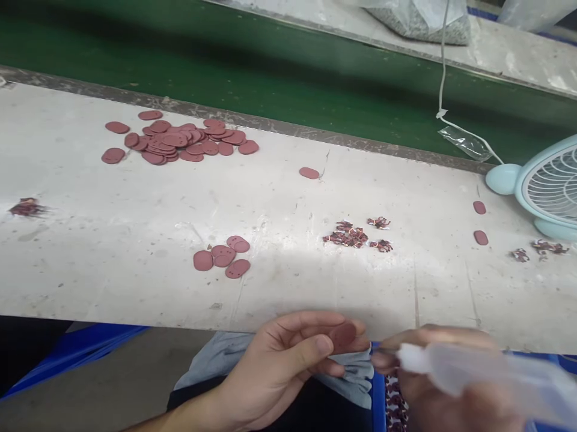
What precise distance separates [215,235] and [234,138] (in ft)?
0.698

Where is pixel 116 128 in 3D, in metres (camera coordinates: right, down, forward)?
(-0.262, -0.177, 0.329)

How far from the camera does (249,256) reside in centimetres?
27.2

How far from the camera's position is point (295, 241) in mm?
281

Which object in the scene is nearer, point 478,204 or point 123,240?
point 123,240

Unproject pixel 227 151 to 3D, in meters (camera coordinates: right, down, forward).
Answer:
(-0.098, -0.141, 0.328)

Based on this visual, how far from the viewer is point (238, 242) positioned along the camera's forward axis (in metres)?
0.274

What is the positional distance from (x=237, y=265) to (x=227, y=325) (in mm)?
97

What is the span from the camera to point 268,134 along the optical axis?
0.342 meters

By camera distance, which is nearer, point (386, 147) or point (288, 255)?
point (288, 255)

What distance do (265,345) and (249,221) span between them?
19.3cm

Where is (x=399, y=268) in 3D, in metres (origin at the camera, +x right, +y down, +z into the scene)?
(0.175, 0.111, 0.274)

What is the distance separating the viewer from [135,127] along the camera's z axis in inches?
12.99

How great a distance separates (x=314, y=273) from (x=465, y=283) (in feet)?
0.830

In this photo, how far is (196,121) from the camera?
0.340 m

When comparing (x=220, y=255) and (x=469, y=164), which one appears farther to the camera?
(x=469, y=164)

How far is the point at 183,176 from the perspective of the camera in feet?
1.022

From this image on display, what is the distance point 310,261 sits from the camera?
0.889ft

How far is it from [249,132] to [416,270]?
41.3cm

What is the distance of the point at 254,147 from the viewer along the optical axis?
0.332 meters

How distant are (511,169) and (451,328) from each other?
0.399 metres
